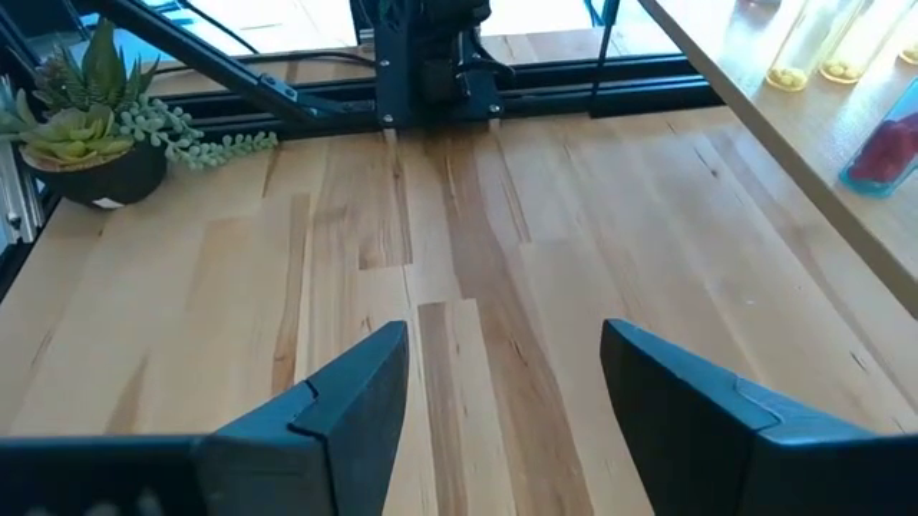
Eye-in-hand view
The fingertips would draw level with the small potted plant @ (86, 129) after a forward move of 27.6 cm.
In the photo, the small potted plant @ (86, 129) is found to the left of the gripper.
